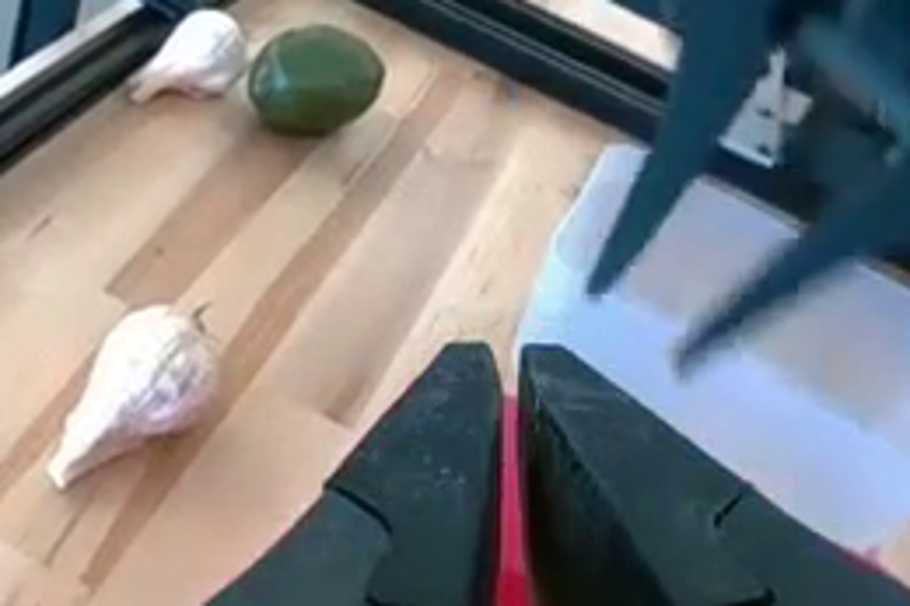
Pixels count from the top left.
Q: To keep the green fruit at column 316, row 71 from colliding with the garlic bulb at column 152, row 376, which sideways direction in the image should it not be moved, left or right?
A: left
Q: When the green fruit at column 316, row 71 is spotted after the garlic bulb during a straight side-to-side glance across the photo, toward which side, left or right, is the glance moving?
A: right
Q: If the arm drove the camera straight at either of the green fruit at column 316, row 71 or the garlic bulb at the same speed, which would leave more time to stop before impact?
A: the green fruit
